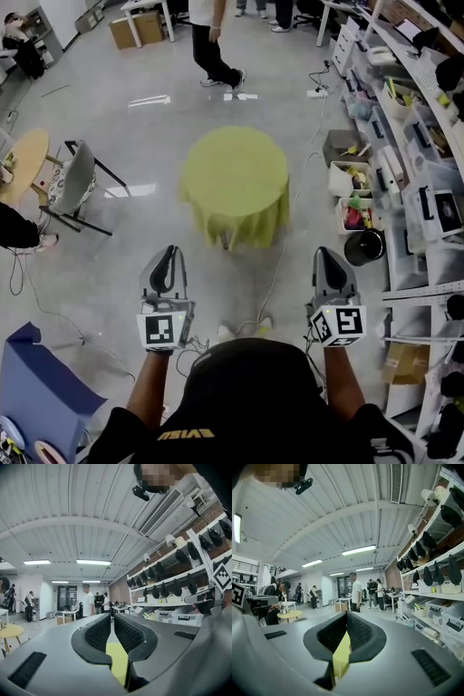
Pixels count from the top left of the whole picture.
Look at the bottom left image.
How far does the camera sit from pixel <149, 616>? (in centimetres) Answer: 137.4 centimetres
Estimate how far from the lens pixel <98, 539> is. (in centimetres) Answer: 180.6 centimetres
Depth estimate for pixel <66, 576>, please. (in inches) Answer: 156.1 inches
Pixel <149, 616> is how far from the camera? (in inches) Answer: 53.8 inches
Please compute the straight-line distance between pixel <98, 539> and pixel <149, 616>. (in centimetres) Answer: 240.5 centimetres
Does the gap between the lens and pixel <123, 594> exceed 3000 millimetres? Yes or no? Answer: yes
